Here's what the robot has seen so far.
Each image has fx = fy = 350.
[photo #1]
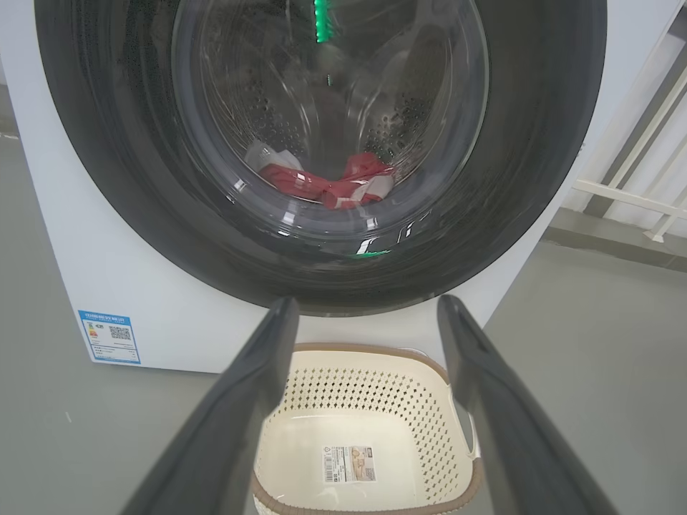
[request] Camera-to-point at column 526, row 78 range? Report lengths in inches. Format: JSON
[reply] {"result_in": 11.0}
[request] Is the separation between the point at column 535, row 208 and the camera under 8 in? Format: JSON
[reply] {"result": false}
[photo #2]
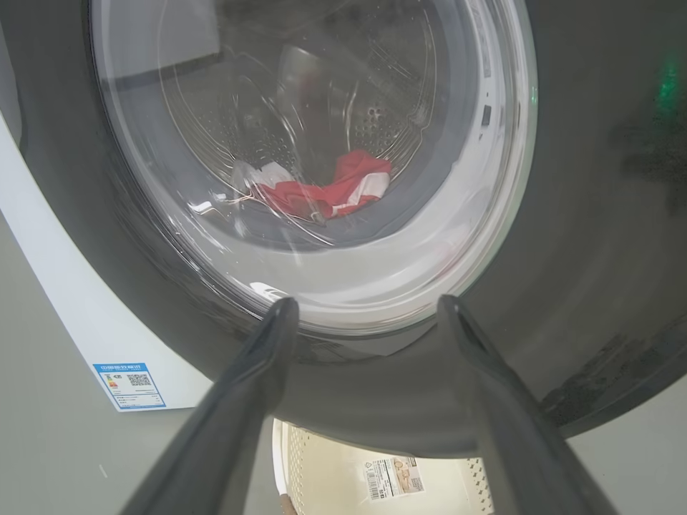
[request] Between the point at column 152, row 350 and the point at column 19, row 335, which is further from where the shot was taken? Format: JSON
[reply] {"result": "point at column 19, row 335"}
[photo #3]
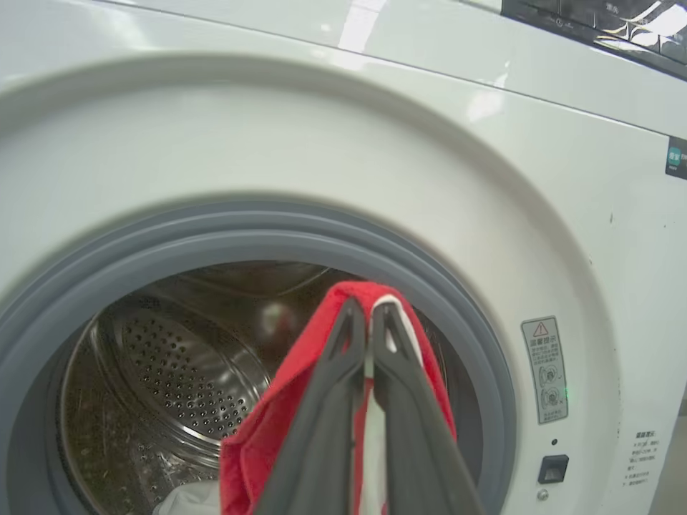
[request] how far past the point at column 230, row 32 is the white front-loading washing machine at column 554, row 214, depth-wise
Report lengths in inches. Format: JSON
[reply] {"result_in": 1.5}
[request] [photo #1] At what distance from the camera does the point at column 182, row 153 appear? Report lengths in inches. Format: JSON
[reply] {"result_in": 13.2}
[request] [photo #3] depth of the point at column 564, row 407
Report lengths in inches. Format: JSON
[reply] {"result_in": 8.7}
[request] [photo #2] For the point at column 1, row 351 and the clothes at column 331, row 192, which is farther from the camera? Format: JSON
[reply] {"result": "point at column 1, row 351"}
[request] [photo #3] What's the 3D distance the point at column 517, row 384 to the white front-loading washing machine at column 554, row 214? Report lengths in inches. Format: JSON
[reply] {"result_in": 4.1}
